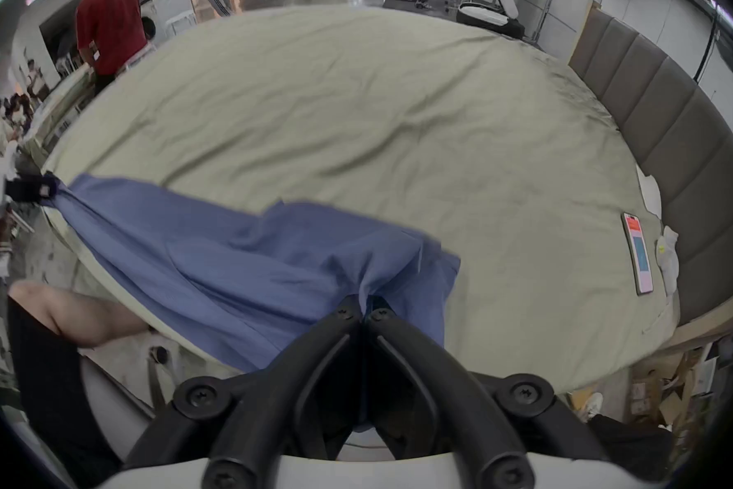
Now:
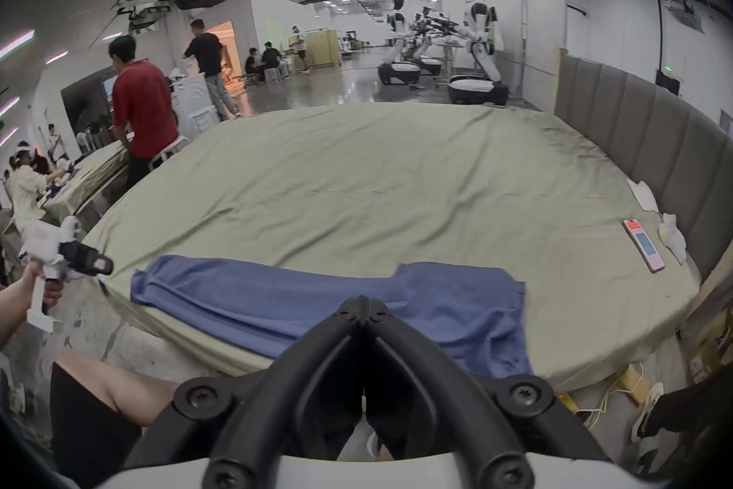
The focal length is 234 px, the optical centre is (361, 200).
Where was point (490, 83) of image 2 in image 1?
[505, 18]
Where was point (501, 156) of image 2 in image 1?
[489, 83]
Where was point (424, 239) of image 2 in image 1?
[336, 167]
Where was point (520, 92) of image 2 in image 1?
[536, 38]
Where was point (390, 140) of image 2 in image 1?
[352, 42]
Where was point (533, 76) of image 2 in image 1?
[554, 26]
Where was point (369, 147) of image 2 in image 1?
[323, 47]
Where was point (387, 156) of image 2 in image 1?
[338, 58]
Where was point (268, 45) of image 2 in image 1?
out of view
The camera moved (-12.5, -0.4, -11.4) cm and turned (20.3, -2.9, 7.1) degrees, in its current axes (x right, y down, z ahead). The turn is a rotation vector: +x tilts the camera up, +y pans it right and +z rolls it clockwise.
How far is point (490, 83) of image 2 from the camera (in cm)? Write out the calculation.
Same point in image 1: (505, 18)
Lens distortion: too large to triangulate
Depth: about 219.6 cm
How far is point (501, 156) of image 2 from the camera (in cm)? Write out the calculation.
Same point in image 1: (489, 83)
Lens distortion: too large to triangulate
Depth: about 61.3 cm
